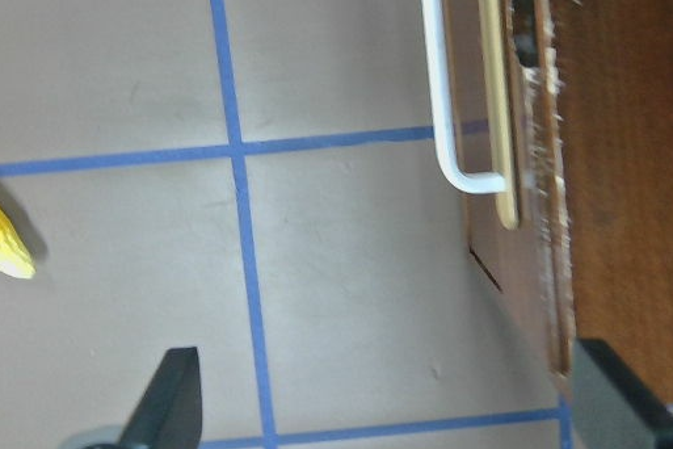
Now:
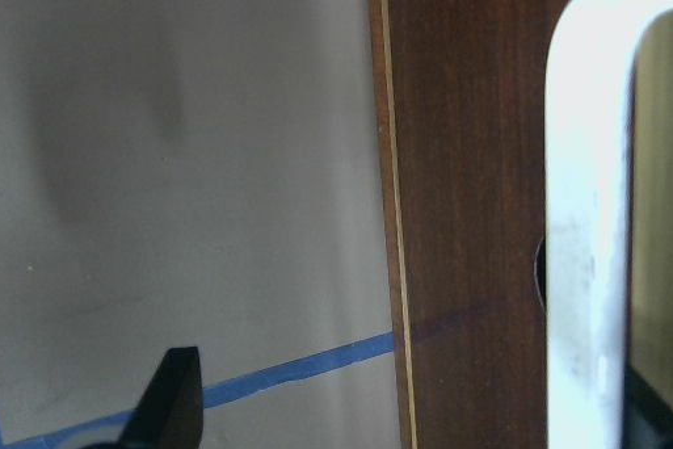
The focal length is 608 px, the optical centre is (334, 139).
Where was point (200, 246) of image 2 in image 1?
[338, 53]
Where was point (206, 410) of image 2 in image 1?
[338, 147]
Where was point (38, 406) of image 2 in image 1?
[258, 125]
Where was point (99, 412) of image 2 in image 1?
[285, 135]
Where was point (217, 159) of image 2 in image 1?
[348, 7]
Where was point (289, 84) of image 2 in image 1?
out of view
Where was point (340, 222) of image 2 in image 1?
[418, 49]
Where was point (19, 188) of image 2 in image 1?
[254, 14]
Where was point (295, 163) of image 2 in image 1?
[391, 12]
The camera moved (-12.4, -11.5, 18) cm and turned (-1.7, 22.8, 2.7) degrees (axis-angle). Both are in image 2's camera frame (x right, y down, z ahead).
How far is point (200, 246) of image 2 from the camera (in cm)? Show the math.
Match in image 1: (338, 53)
Lens distortion: small
Corrected for the turn = (338, 53) rotated by (1.7, -22.8, -2.7) degrees = (77, 32)
Shift in y = 32 − 246 = -214 px
Pixels from centre = 32 − 139 = -107 px
Depth = (focal length × move down − pixels from centre × move ahead) ÷ shift = (608 × (-11.5) − (-107) × 18) ÷ (-214) = (-6992 − (-1926)) ÷ (-214) = -5066 ÷ (-214) = 23.7 cm
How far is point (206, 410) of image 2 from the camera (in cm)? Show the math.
Match in image 1: (338, 147)
Lens distortion: small
Corrected for the turn = (338, 147) rotated by (1.7, -22.8, -2.7) degrees = (83, 135)
Shift in y = 135 − 410 = -275 px
Pixels from centre = 135 − 139 = -4 px
Depth = (focal length × move down − pixels from centre × move ahead) ÷ shift = (608 × (-11.5) − (-4) × 18) ÷ (-275) = (-6992 − (-72)) ÷ (-275) = -6920 ÷ (-275) = 25.2 cm
